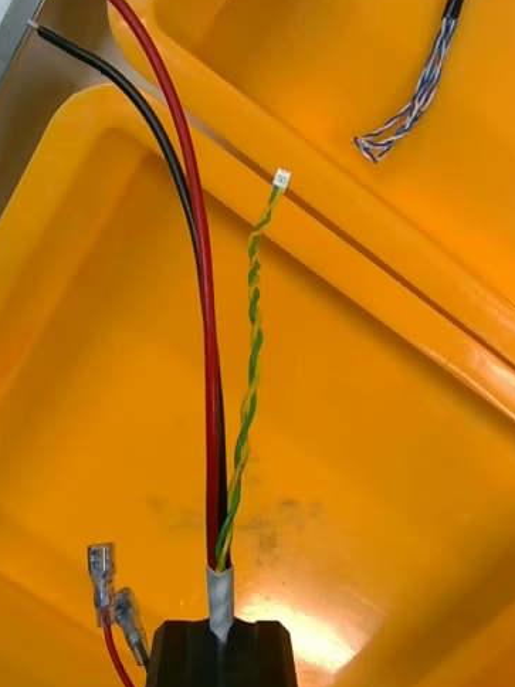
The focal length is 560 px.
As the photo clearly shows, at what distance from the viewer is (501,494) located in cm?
29.5

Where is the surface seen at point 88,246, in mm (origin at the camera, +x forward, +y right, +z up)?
(268, -82, 47)

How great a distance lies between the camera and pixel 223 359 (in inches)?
11.13

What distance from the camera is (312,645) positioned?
0.331 metres

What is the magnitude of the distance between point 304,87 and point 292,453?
6.90 inches

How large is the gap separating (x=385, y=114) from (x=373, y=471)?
6.81 inches

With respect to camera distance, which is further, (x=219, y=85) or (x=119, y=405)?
(x=119, y=405)

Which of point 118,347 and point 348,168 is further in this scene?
point 118,347

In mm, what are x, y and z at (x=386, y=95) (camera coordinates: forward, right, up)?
(244, 54, 105)

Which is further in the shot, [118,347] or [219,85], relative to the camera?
[118,347]

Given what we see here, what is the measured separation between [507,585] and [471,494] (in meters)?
0.062

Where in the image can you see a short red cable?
(109, 602)

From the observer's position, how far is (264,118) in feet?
0.623

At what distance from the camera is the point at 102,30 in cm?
24.5

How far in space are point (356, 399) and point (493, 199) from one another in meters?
0.110

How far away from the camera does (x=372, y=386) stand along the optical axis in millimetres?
283

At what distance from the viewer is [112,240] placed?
0.884 ft

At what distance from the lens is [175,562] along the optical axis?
320 mm
